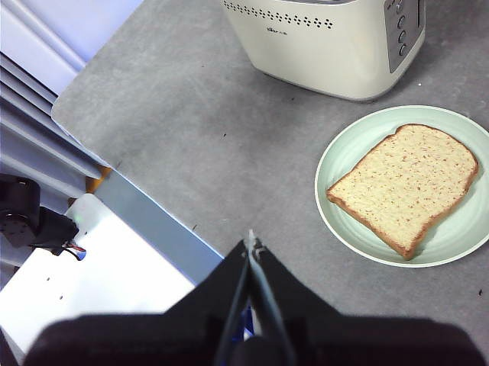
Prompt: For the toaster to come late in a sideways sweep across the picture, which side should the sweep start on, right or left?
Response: Left

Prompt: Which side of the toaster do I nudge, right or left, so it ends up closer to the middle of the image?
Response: Right

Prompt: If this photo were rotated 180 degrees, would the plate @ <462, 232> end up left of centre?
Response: Yes

